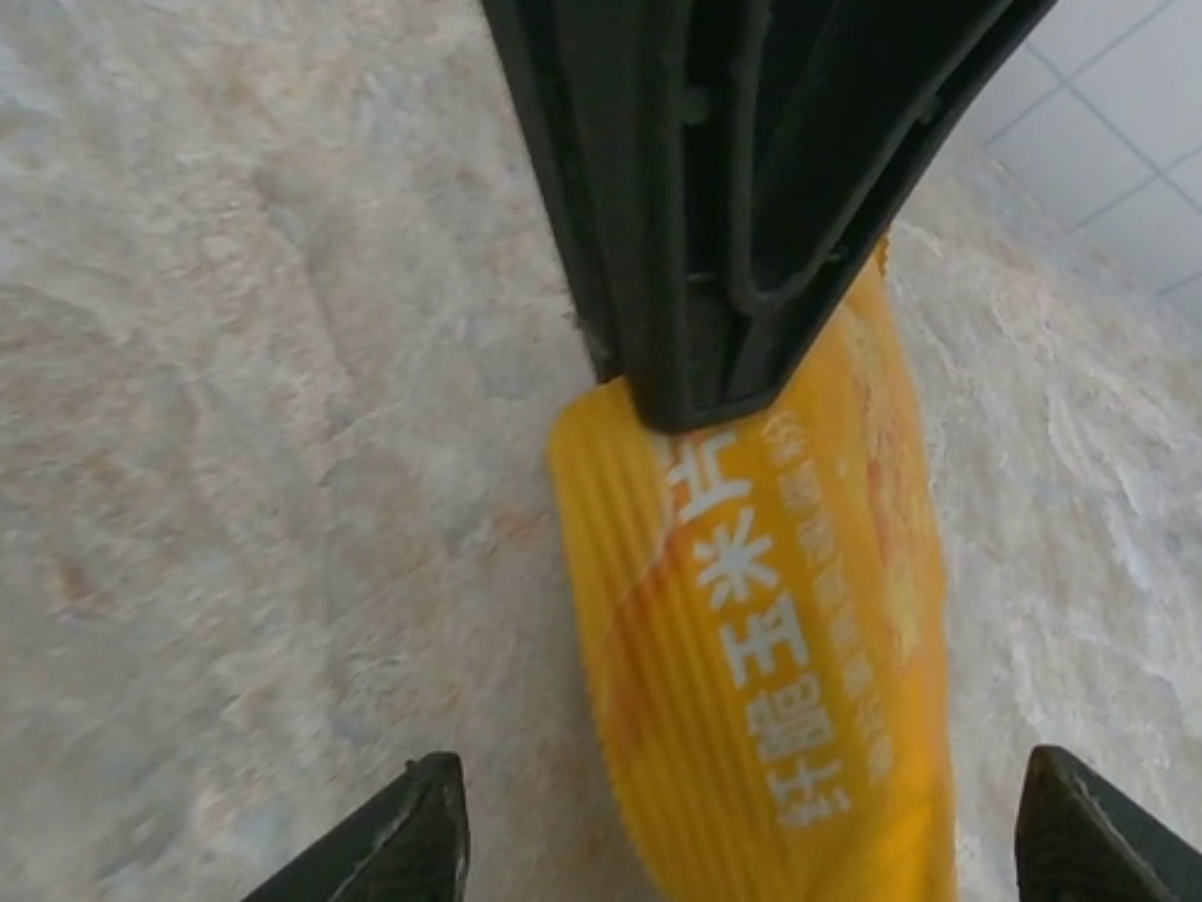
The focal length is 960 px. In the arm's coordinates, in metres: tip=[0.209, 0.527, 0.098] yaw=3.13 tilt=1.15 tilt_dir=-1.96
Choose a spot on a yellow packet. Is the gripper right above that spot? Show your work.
Yellow packet: at (757, 574)
Going straight down, the gripper lands at: (720, 808)
Error right in the picture: about -0.006 m (as if seen from straight overhead; perspective puts the point's pixel right of the landing spot)
Error up in the picture: about 0.019 m
Picture right, in the arm's axes = (cos(yaw), sin(yaw)) = (cos(3.13), sin(3.13)) = (-1.000, 0.012)
Picture up, in the arm's axes = (-sin(yaw), cos(yaw)) = (-0.012, -1.000)
Move = error right * picture right + error up * picture up = -0.006 * (-1.000, 0.012) + 0.019 * (-0.012, -1.000) = (0.006, -0.019) m
Target = tip + move = (0.209, 0.527) + (0.006, -0.019) = (0.215, 0.508) m
Length of the move = sqrt(0.006^2 + (-0.019)^2) = 0.01992 m
Lined up (within 0.02 m)? 0.01992 < 0.02, so yes
